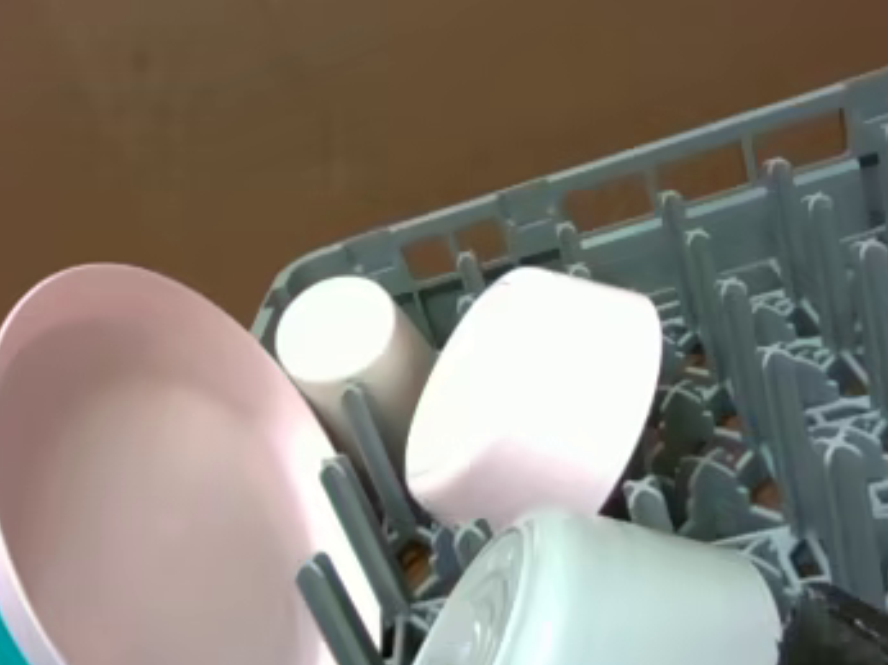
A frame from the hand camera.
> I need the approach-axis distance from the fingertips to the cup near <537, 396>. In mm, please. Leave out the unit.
170
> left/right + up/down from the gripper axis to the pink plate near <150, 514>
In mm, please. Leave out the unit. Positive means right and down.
[-84, 116]
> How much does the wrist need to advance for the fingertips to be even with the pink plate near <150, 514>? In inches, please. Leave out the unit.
6.7
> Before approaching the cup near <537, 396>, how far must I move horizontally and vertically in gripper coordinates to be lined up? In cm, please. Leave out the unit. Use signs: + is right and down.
[5.1, 6.7]
